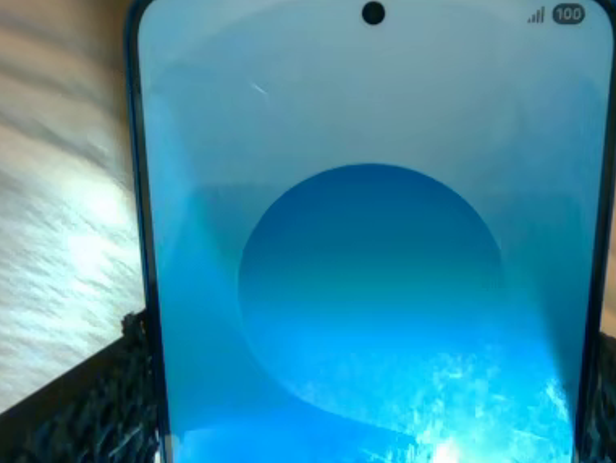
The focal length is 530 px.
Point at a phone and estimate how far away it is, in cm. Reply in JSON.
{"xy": [377, 114], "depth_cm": 7.9}
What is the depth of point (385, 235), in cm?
8.3
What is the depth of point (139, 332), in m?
0.09
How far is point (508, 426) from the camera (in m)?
0.09
